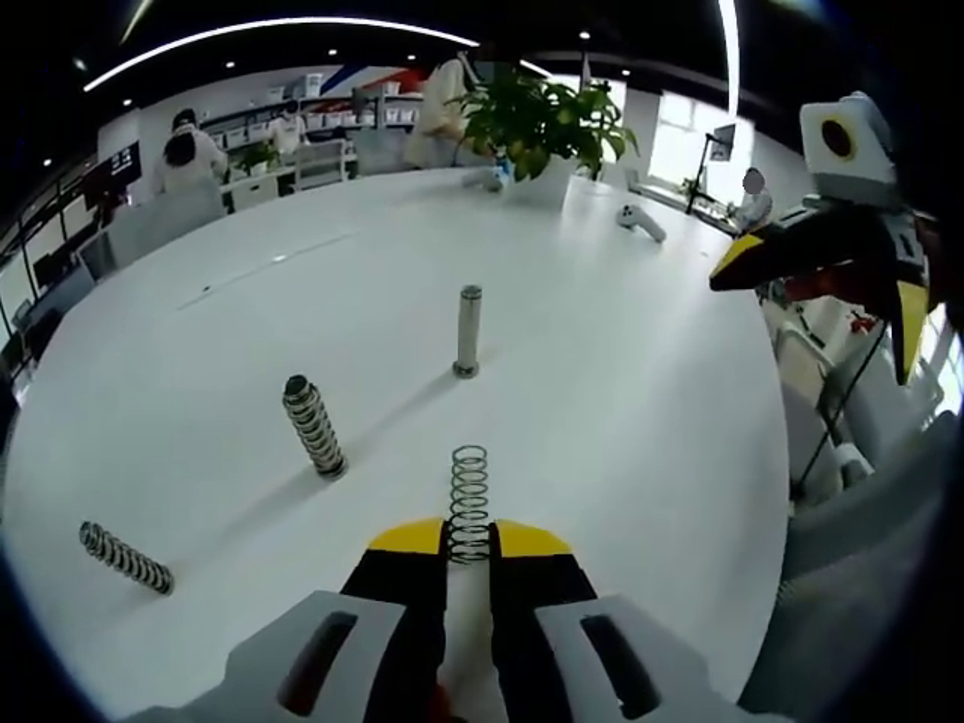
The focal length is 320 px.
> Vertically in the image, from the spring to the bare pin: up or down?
up
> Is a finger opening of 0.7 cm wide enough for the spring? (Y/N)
N
